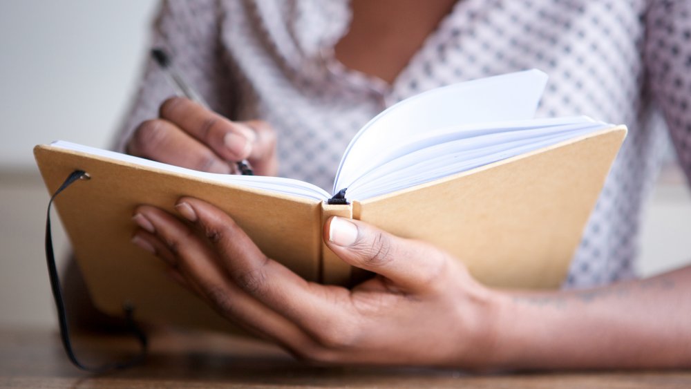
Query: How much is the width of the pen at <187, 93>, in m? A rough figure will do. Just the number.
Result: 0.01
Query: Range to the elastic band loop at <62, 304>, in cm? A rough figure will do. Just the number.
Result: 37
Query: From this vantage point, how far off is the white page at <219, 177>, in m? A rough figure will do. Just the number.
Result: 0.35
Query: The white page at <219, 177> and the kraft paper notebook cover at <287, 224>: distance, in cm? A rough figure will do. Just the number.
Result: 4
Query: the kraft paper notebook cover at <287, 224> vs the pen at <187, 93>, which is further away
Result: pen
